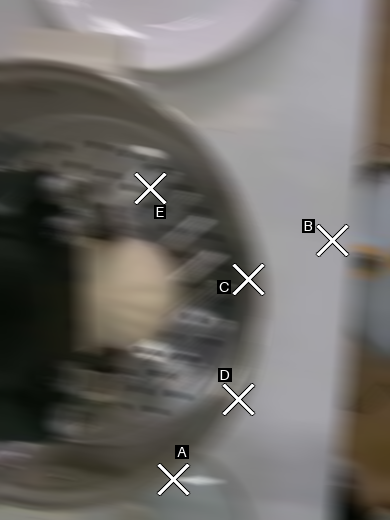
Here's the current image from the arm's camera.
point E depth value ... 0.289 m
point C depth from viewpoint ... 0.221 m
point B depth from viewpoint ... 0.418 m
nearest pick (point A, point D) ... point D
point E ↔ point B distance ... 0.240 m
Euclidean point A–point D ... 0.327 m
